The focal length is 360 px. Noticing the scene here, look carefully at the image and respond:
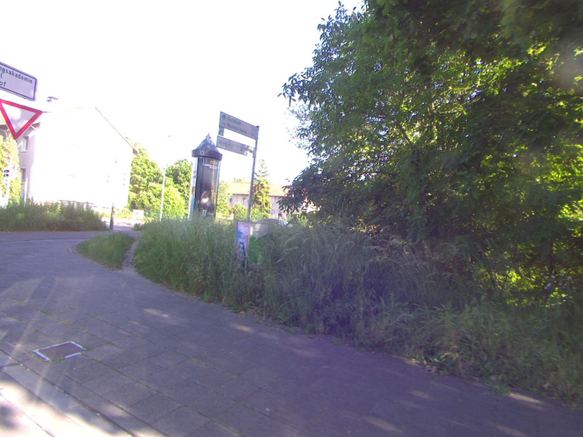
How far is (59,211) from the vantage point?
1330 cm

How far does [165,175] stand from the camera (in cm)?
4122

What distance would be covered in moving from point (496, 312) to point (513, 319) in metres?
0.30

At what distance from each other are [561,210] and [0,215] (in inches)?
569

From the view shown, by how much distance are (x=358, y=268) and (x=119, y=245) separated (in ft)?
22.1

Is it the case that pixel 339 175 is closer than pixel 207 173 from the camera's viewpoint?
Yes

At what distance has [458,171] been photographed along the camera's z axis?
597cm

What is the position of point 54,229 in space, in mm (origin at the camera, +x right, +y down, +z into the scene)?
(-8041, 373, 12392)

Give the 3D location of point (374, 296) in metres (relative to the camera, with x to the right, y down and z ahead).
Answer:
(1.23, 1.11, 5.24)

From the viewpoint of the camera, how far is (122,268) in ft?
25.7

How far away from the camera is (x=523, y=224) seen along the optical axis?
690 cm

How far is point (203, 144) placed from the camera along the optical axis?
20055 mm

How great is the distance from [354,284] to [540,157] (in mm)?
3170

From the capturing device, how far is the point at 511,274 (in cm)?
579

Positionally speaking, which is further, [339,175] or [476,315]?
[339,175]

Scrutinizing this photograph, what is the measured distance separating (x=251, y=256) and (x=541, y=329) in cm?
455

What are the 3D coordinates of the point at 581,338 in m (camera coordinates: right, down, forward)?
(3.54, 1.41, 4.28)

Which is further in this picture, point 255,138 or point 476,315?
point 255,138

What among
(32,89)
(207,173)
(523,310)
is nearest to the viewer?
(523,310)

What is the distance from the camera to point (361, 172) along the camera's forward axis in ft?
34.2

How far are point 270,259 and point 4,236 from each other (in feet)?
28.5

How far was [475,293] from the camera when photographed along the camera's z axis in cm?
561

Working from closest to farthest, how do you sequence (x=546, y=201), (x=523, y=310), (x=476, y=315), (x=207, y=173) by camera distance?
(x=476, y=315), (x=523, y=310), (x=546, y=201), (x=207, y=173)
